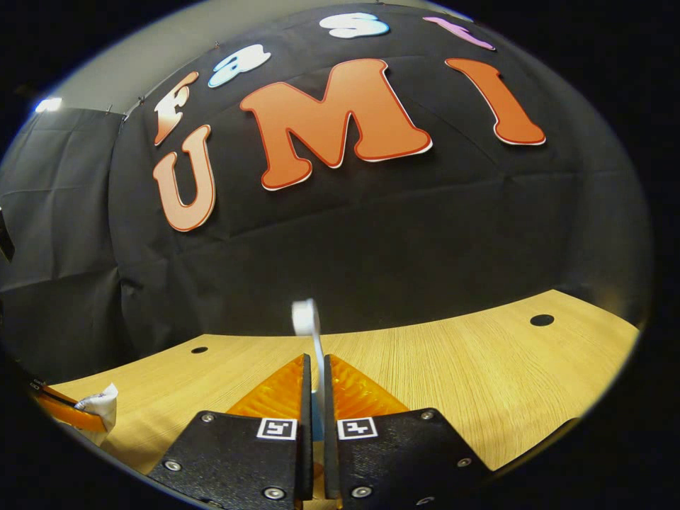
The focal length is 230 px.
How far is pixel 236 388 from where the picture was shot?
0.313m

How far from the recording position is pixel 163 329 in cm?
60.3

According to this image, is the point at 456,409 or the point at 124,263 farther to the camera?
the point at 124,263

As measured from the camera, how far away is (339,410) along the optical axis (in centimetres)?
7.9

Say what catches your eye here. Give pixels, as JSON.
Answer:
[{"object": "toothbrush", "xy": [307, 319]}]

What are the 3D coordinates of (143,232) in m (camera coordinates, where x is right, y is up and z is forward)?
(-0.677, 0.113, 0.602)

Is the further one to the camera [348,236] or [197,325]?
[197,325]

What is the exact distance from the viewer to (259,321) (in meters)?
0.588

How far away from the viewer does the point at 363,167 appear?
44.3 cm

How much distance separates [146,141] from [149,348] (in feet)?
3.165

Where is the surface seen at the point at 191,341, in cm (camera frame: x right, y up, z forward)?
(-47.4, -31.2, 59.5)

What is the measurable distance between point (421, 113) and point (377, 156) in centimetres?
15.9

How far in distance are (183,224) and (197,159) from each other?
0.757 feet

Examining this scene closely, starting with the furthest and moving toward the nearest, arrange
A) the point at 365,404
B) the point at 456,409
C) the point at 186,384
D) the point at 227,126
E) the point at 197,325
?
1. the point at 197,325
2. the point at 227,126
3. the point at 186,384
4. the point at 456,409
5. the point at 365,404

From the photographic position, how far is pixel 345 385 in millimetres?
101

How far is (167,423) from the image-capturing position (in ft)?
0.586

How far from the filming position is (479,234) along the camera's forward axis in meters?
0.420

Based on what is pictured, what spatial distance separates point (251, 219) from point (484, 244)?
1.731 ft
